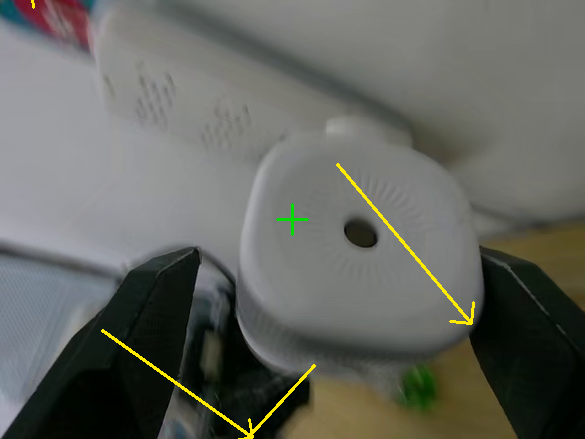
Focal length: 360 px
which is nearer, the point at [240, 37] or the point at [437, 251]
the point at [437, 251]
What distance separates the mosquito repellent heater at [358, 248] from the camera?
83 millimetres
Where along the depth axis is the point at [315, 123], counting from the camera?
198 millimetres
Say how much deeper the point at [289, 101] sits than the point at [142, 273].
109 millimetres
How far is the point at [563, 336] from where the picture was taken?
61 millimetres
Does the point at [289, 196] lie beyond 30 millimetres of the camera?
yes
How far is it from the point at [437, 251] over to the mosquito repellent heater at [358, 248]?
19 millimetres
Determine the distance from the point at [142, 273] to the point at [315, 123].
145 millimetres
